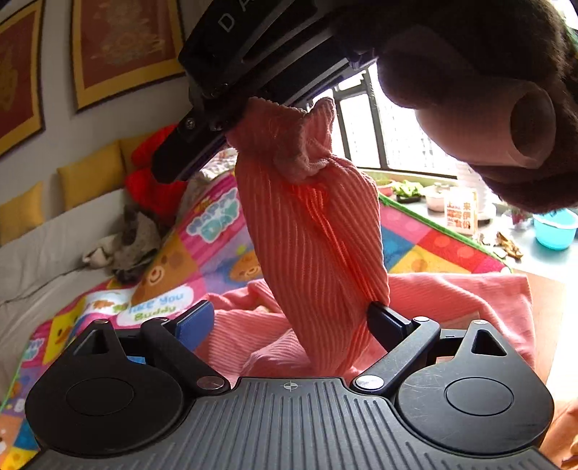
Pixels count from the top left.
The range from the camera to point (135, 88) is 45.2 inches.
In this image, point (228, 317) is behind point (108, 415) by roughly 8.5 inches.
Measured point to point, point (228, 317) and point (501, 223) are 77.9 inches apart.
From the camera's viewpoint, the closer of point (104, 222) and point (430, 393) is point (430, 393).
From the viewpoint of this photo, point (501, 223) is 57.7 inches away.
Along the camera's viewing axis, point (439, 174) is 86.7 inches out.
